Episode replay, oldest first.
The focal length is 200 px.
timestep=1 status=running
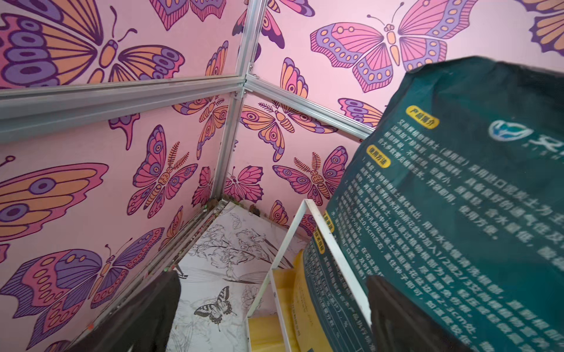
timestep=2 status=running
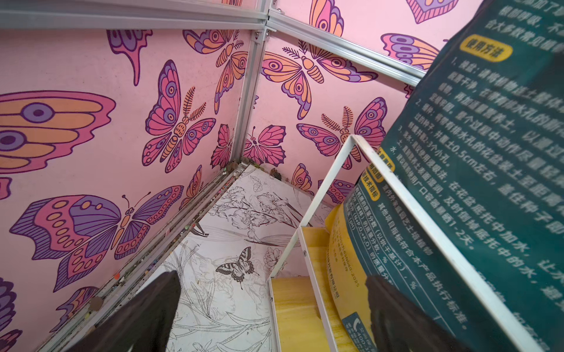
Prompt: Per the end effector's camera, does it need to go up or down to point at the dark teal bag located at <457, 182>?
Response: Up

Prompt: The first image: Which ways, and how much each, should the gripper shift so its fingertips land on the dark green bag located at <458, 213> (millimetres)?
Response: 122 mm right, 7 mm up and 42 mm forward

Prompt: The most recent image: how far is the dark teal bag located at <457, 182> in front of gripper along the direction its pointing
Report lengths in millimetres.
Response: 42 mm

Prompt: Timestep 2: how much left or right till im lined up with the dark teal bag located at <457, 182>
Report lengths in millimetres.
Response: 112 mm right

